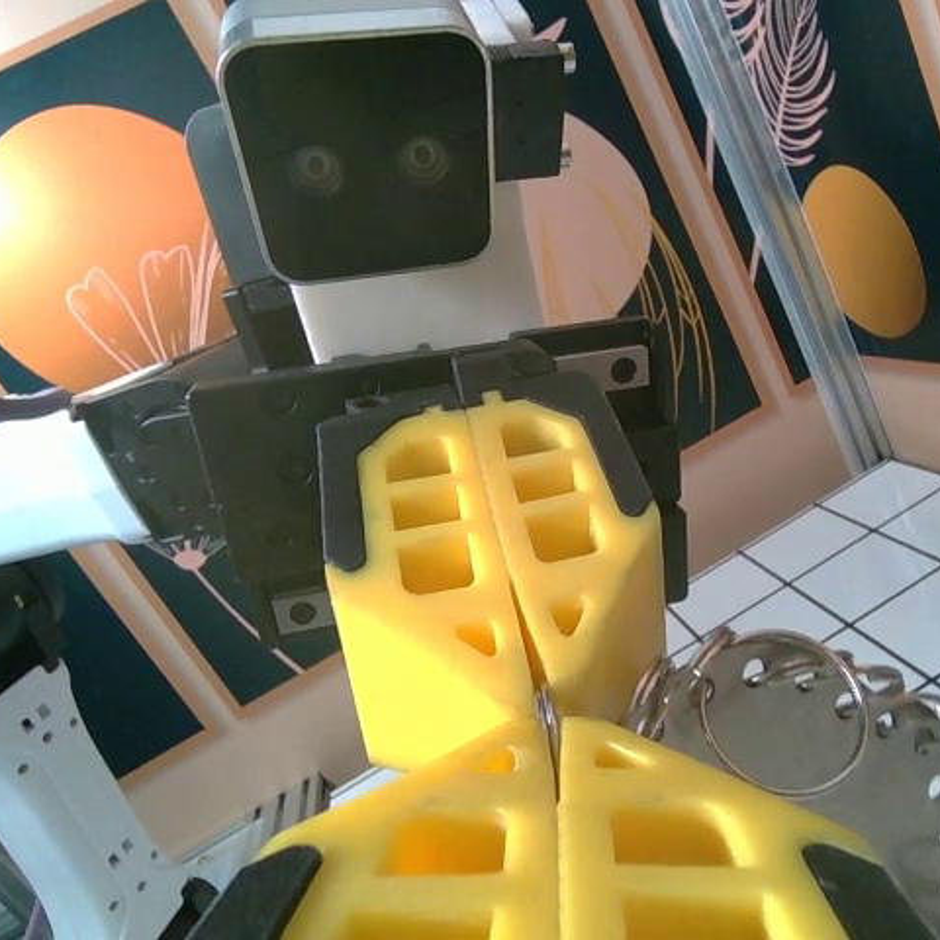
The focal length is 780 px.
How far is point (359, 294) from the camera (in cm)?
15.3
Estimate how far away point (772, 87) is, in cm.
73.6
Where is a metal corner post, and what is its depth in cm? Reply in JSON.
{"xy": [705, 34], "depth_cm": 75.0}
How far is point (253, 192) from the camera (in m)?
0.129
